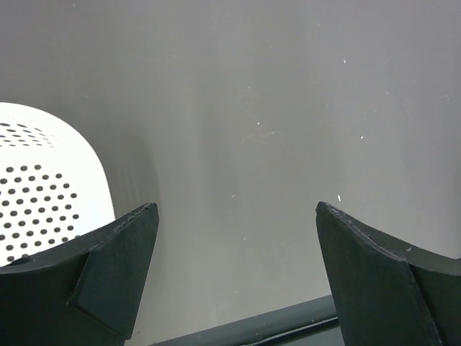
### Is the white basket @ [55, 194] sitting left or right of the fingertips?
Confirmed: left.

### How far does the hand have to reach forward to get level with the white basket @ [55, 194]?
The white basket @ [55, 194]: 80 millimeters.

